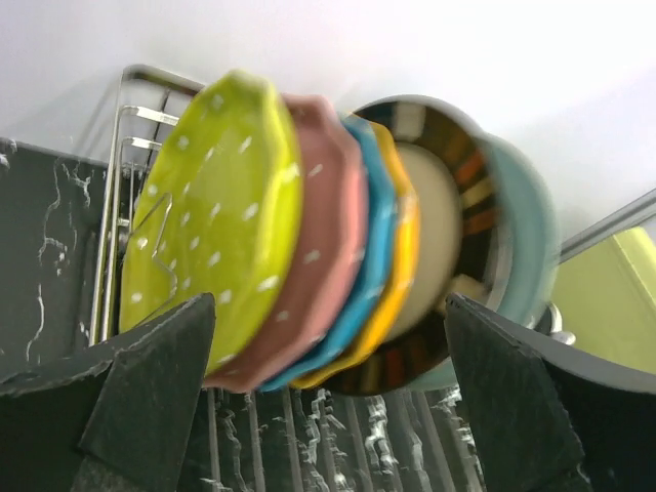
(1) The dark striped plate at pixel (456, 205) or point (145, 405): which one is farther away from the camera?
Solution: the dark striped plate at pixel (456, 205)
